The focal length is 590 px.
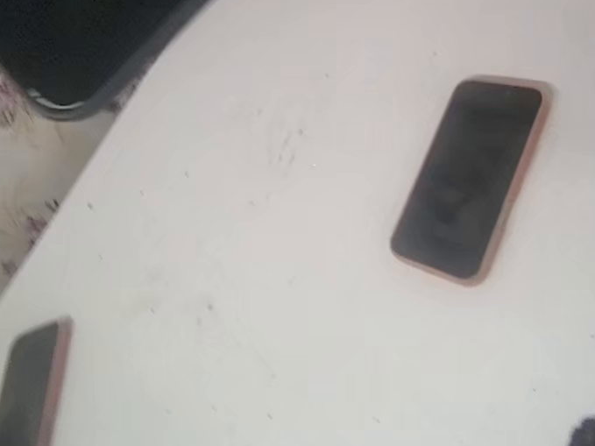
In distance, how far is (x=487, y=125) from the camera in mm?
441

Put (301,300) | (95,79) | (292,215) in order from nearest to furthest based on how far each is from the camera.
1. (95,79)
2. (301,300)
3. (292,215)

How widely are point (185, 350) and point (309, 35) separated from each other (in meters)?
0.316

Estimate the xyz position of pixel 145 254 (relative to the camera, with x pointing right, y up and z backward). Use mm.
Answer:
(-150, -25, -600)

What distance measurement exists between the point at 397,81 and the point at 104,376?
0.362 meters

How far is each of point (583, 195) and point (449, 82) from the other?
14.4 cm

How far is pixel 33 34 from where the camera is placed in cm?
14.5

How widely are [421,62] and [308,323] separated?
0.760ft

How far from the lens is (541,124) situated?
0.428m

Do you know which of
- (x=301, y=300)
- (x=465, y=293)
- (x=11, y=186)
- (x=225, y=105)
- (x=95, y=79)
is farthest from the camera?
(x=11, y=186)

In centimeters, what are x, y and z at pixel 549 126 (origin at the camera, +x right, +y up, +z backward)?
(18.4, 6.8, -42.7)

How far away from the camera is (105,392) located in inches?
21.82

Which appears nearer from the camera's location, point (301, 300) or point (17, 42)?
point (17, 42)

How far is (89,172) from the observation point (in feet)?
2.341

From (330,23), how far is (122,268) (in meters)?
0.317

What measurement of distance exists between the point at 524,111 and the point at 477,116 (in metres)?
0.035

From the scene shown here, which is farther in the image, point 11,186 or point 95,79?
point 11,186

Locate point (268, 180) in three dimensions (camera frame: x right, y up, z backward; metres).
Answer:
(-0.026, 0.040, -0.553)

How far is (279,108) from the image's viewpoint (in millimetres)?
587

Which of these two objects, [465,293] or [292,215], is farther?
[292,215]

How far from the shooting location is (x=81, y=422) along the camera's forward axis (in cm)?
55.3

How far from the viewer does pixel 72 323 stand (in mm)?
614

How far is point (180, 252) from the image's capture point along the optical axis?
0.576 meters
